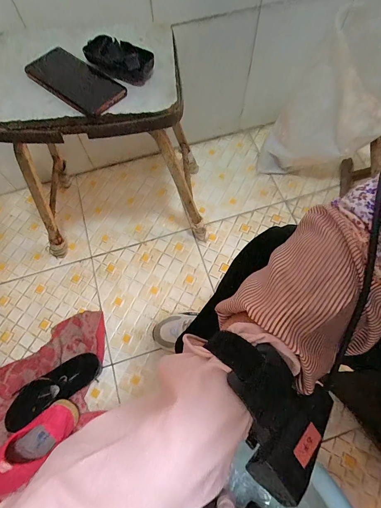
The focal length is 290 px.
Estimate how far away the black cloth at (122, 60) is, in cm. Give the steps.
Edge pixels: (83, 47), (152, 71)
True span ≈ 10.9 cm
Span in pixels = √((152 - 83)² + (71 - 47)²) = 73 px
Depth = focal length · true span / span in pixels = 290 · 10.9 / 73 = 43.3 cm
